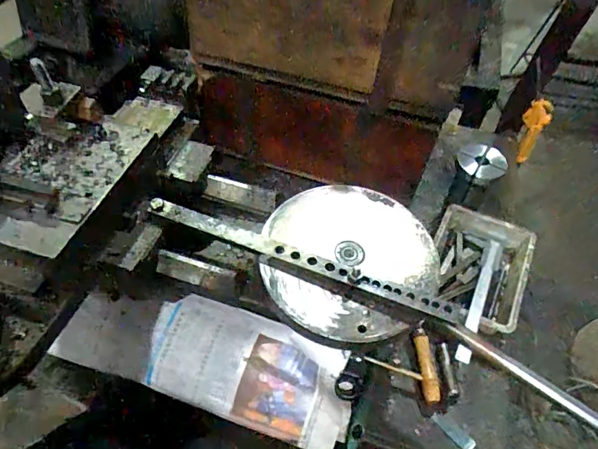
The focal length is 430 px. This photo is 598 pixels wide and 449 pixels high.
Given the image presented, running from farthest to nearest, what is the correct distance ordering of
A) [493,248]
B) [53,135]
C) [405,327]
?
[493,248]
[53,135]
[405,327]

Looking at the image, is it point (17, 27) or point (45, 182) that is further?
point (17, 27)

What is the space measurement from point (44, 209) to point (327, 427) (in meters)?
0.358

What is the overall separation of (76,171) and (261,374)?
0.947ft

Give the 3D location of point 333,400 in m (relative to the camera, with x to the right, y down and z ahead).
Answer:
(0.038, 0.193, 0.475)

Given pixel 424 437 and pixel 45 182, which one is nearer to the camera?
pixel 45 182

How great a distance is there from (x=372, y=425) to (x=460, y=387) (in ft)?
0.382

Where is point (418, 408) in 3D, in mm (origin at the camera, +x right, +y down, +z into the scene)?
(137, 209, 493)

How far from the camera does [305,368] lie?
1.582 feet

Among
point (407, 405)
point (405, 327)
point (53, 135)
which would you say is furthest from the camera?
point (407, 405)

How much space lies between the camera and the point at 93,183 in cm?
41.8

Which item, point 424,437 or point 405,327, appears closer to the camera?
point 405,327

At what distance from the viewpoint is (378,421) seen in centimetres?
49.0

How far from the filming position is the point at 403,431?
0.486m

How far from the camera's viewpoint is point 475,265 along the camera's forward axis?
600 millimetres

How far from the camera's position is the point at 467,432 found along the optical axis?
48.0cm

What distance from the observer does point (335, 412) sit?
46.8 centimetres

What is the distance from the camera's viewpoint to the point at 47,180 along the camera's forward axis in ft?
1.365

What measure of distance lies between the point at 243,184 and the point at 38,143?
219 millimetres

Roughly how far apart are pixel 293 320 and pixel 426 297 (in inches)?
5.07

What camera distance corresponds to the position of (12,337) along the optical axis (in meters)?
0.379

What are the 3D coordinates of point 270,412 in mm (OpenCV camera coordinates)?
(-31, 206, 473)

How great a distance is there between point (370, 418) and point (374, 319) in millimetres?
152
